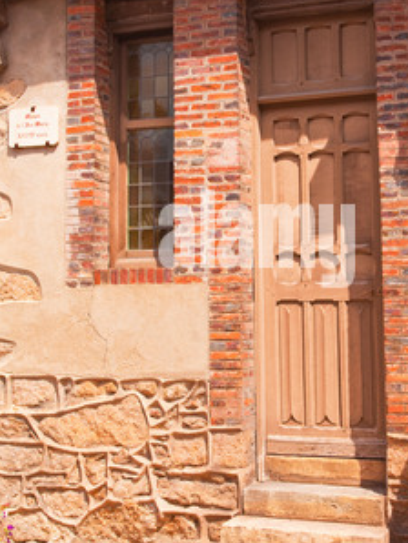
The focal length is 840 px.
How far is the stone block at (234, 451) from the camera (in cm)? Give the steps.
Opposite edges: (210, 447), (252, 447)
Actual size ~ 27.4 cm
Size in pixels = 252 - 210 = 42 px
Depth = focal length * actual size / size in pixels = 840 * 27.4 / 42 = 548.0 cm
